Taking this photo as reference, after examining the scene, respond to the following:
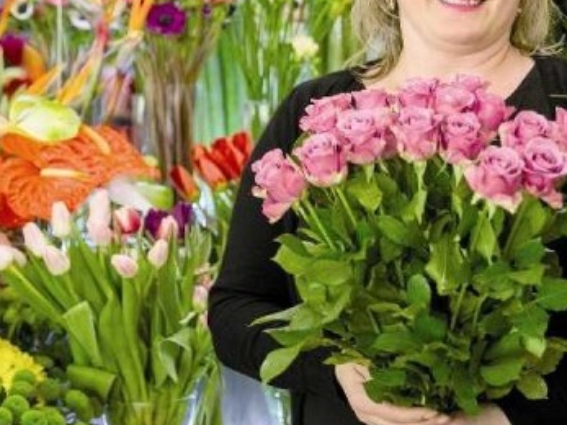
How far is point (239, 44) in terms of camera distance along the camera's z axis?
2.67m

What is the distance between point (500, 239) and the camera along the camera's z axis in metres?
1.50

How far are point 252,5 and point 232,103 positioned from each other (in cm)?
16

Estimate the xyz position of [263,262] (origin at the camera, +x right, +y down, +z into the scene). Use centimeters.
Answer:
(-2, 5, 179)

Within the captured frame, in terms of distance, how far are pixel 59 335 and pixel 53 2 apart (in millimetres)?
558

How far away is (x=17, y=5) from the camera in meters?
2.65

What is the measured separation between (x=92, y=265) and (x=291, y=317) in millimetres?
731

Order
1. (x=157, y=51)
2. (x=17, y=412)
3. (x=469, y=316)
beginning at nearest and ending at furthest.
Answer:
1. (x=469, y=316)
2. (x=17, y=412)
3. (x=157, y=51)

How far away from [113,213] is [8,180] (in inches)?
5.8

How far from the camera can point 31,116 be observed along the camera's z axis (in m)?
2.30

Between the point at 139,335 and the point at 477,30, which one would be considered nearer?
the point at 477,30

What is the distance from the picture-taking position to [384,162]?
150 cm

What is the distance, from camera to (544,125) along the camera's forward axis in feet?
4.88

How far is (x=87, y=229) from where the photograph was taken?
227cm

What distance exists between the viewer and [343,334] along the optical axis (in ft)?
4.99

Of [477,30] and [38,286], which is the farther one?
[38,286]

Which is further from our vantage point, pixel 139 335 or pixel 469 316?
pixel 139 335

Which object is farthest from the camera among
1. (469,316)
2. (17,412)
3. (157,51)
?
(157,51)

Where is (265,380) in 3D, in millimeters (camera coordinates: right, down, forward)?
(-17, 156, 1622)

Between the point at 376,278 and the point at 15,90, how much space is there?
125 centimetres

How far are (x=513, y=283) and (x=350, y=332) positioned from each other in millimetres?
150

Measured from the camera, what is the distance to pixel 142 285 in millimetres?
2253

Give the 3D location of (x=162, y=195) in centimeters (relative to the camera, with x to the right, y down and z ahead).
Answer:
(-16, -2, 232)
